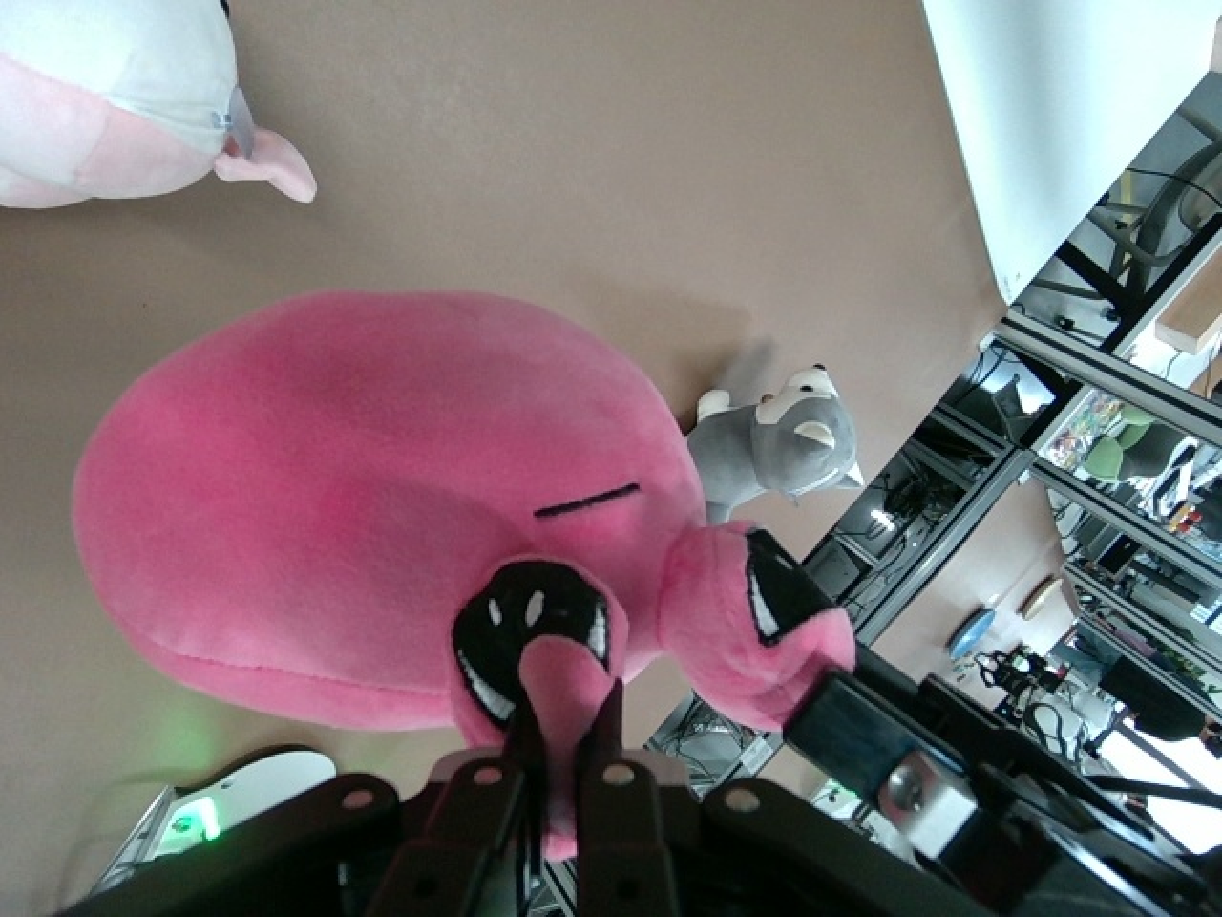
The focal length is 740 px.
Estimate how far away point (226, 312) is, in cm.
46.2
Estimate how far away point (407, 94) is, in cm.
45.4
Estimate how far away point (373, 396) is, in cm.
18.7
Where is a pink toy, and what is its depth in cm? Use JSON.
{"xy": [375, 511], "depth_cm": 18.3}
